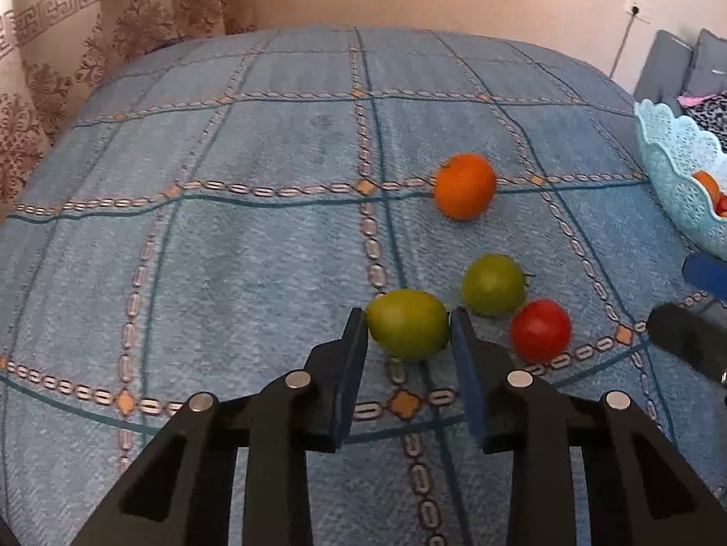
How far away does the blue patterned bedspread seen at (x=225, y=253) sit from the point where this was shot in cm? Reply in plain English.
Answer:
Relative to the camera, the blue patterned bedspread sits at a depth of 15.3 cm.
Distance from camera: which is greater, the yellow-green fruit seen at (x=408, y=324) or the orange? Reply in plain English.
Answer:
Out of the yellow-green fruit seen at (x=408, y=324) and the orange, the one further from the camera is the orange.
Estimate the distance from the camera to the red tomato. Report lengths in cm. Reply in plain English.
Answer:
The camera depth at the red tomato is 12.8 cm.
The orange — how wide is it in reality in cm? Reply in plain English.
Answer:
The width across the orange works out to 3.5 cm.
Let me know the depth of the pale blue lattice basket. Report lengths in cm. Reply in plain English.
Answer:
Looking through the camera, the pale blue lattice basket is about 17.8 cm away.
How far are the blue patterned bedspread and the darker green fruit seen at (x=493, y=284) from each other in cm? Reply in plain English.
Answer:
Measured point to point, the blue patterned bedspread and the darker green fruit seen at (x=493, y=284) are 13.4 cm apart.
